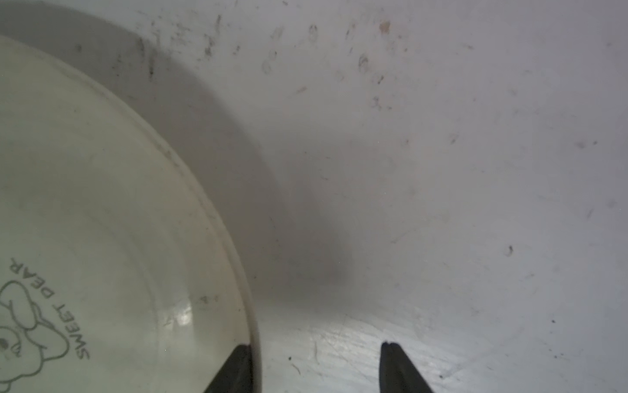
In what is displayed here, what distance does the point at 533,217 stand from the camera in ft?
0.39

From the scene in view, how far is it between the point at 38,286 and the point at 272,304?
8.7 cm

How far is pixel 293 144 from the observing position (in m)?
0.11

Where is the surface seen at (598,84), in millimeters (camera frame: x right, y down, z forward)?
(112, -41, 112)

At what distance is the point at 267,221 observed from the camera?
0.12 metres

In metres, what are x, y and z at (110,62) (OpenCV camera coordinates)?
(-0.076, -0.047, 0.110)

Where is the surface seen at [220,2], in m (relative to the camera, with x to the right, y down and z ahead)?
(-0.034, -0.067, 0.108)

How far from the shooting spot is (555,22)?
0.360 feet

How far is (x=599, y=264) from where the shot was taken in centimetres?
12.0

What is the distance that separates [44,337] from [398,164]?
0.15 meters

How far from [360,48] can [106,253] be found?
0.395ft

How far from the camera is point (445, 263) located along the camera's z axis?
0.390 feet

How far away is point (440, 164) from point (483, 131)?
0.02 m

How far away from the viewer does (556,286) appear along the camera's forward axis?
0.12 m

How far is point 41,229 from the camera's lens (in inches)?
4.30

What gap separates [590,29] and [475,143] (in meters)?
0.06

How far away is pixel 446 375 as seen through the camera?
0.406 feet
